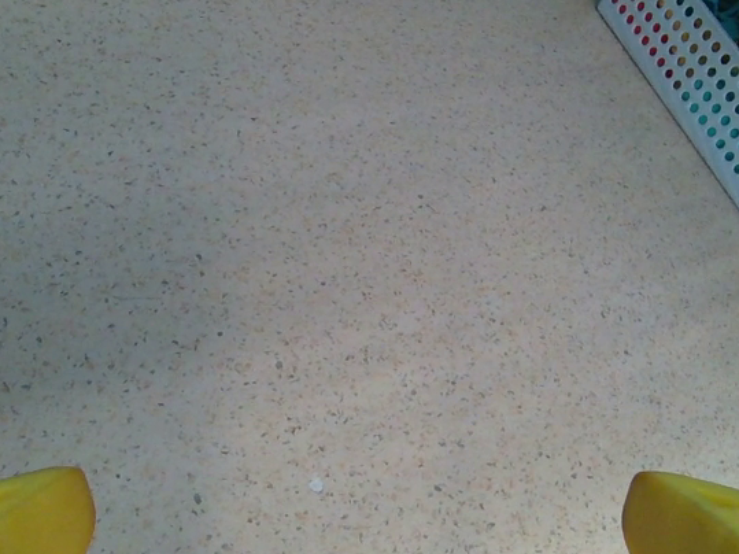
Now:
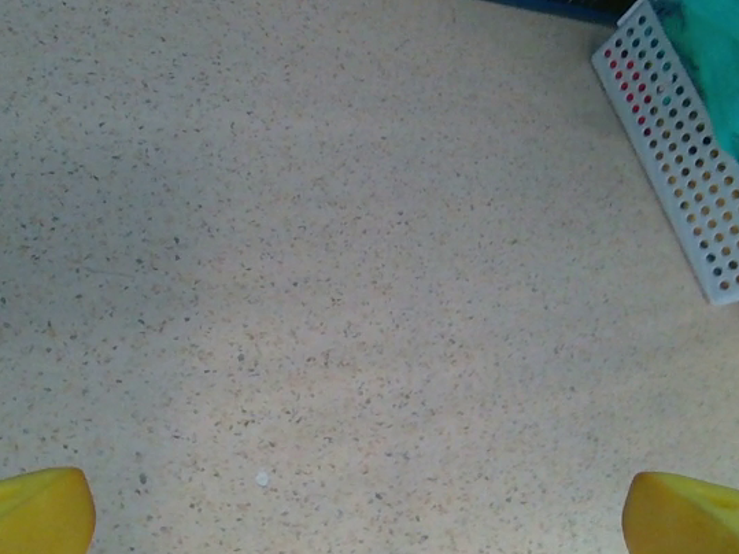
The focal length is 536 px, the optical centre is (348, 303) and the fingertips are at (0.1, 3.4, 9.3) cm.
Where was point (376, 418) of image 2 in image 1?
[424, 409]
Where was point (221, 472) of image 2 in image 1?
[274, 483]
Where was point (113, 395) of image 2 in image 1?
[157, 419]
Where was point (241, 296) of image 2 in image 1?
[271, 304]
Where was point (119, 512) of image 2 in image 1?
[179, 535]
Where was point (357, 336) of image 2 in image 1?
[393, 328]
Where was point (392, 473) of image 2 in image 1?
[449, 463]
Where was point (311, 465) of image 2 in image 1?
[365, 465]
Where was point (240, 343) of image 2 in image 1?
[276, 350]
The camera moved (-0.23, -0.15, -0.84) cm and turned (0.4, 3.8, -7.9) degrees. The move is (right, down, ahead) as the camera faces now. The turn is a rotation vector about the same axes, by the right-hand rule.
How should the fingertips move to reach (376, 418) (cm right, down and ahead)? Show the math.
Match in image 1: (424, 409)
Lens distortion: small
With the camera's turn undone = (424, 409) rotated by (-0.4, -3.8, 7.9) degrees = (373, 419)
Shift in x = 373 − 376 = -3 px, too small to triangulate
Estimated depth ≈ 34.1 cm
Right of the camera = (x − centre x) × depth / focal length = (376 − 348) × 34.1 / 536 = 1.8 cm
Down from the camera = (y − centre y) × depth / focal length = (418 − 303) × 34.1 / 536 = 7.3 cm
From the fingertips = (right, down, depth) − fingertips = (1.8, 7.3, 34.1) − (0.1, 3.4, 9.3) = (1.7, 3.9, 24.8) cm
Would closing now pinch that exact spot? no
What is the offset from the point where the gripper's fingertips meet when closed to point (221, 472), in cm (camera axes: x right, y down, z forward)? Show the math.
Match in image 1: (274, 483)
Lens distortion: small
With the camera's turn undone = (274, 483) rotated by (-0.4, -3.8, 7.9) degrees = (212, 475)
Shift in x = 212 − 221 = -9 px, too small to triangulate
Estimated depth ≈ 29.3 cm
Right of the camera = (x − centre x) × depth / focal length = (221 − 348) × 29.3 / 536 = -6.9 cm
Down from the camera = (y − centre y) × depth / focal length = (472 − 303) × 29.3 / 536 = 9.2 cm
From the fingertips = (right, down, depth) − fingertips = (-6.9, 9.2, 29.3) − (0.1, 3.4, 9.3) = (-7.0, 5.8, 20.0) cm
Would closing now pinch that exact spot? no
